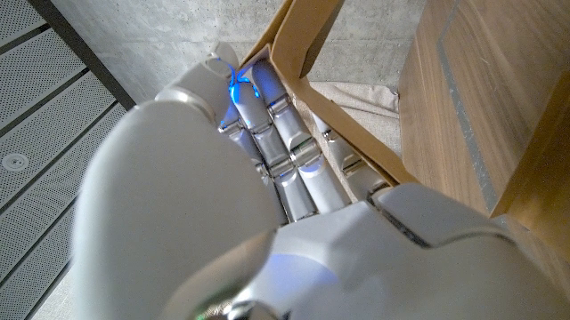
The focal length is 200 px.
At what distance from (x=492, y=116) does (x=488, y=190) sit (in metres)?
0.090

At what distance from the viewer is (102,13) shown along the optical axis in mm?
891

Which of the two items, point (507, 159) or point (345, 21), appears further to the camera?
point (345, 21)

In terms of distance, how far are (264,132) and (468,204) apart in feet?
1.067

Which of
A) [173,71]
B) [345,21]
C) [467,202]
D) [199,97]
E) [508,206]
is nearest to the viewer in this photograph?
[199,97]

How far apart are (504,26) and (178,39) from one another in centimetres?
103.5

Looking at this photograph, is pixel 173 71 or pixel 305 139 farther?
pixel 173 71

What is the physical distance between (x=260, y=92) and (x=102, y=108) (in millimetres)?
1500

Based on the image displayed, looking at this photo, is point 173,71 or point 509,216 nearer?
point 509,216

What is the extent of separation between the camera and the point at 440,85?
40.9cm

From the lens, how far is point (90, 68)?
3.562 ft

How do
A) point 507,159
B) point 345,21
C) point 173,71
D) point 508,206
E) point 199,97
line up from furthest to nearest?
point 173,71 → point 345,21 → point 507,159 → point 508,206 → point 199,97

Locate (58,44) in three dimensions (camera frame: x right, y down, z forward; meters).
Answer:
(-1.084, -0.540, 0.967)

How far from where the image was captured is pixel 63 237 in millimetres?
1064

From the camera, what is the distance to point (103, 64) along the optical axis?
1.135m

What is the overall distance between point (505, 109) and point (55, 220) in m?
1.673

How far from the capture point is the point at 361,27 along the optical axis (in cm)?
66.1

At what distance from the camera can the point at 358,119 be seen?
27.76 inches

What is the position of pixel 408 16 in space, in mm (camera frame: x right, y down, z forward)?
(392, -419, 607)

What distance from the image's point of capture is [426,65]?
0.500m

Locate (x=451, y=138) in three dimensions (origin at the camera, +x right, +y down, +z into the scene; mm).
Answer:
(295, -42, 341)

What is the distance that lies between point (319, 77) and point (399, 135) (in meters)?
0.377

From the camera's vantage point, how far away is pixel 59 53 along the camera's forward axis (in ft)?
3.194
